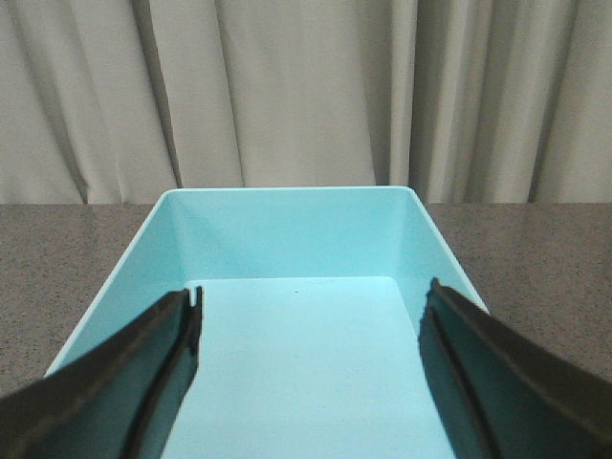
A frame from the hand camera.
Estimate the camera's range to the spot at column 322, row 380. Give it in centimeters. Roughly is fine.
I'd estimate 37 cm.
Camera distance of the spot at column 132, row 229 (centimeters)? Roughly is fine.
The spot at column 132, row 229 sits about 60 cm away.
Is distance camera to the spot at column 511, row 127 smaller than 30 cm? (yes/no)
No
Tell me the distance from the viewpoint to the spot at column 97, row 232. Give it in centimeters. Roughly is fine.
Maybe 59 cm.
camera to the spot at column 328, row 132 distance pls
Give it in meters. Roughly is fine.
I'd say 0.62 m.
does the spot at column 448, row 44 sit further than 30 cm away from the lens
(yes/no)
Yes
